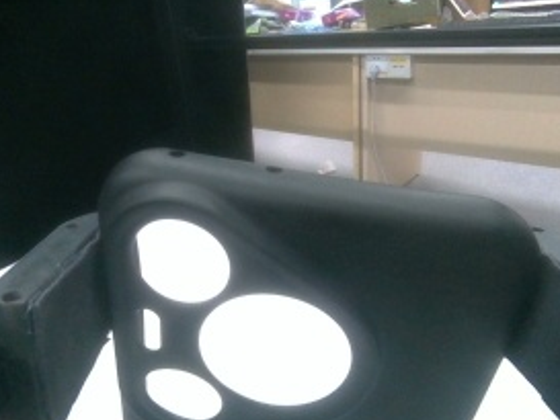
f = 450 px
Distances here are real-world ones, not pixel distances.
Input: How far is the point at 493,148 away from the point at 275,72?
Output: Approximately 0.89 m.
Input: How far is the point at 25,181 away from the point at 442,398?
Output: Approximately 1.37 m.
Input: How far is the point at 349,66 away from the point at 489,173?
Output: Approximately 0.80 m.
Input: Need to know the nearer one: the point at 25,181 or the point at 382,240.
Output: The point at 382,240.
